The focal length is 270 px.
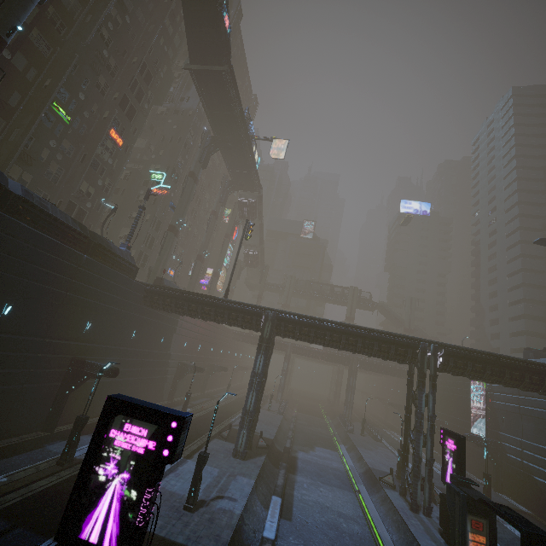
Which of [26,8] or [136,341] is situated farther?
[136,341]

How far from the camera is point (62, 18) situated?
2580 centimetres

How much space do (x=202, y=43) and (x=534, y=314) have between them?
66985 millimetres

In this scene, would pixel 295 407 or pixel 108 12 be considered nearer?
pixel 108 12

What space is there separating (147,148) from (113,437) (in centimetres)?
5226

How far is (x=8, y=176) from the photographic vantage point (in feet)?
74.3

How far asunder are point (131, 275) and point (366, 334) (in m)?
21.6

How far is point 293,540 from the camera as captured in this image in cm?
1506

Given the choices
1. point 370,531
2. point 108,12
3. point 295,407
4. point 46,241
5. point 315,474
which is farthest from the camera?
point 295,407

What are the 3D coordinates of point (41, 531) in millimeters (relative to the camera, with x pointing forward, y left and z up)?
(10297, 8736, -9734)

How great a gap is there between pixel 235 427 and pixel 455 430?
1269 inches

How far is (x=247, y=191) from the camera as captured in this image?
56.2 metres

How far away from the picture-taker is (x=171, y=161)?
44406mm

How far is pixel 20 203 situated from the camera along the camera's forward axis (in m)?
15.3

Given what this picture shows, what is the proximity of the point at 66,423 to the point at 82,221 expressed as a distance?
797 inches

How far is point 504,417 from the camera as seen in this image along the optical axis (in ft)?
101

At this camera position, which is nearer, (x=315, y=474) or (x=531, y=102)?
(x=315, y=474)

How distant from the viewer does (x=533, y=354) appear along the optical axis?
31.6 meters

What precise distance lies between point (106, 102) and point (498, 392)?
57541 millimetres

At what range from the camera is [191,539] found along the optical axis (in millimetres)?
11688

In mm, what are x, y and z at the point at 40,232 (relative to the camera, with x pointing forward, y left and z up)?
(16188, 13785, 2403)

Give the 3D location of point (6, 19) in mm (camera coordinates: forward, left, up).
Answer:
(16281, 15900, 15136)

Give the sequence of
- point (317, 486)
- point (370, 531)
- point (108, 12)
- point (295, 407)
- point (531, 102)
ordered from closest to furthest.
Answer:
1. point (370, 531)
2. point (317, 486)
3. point (108, 12)
4. point (295, 407)
5. point (531, 102)
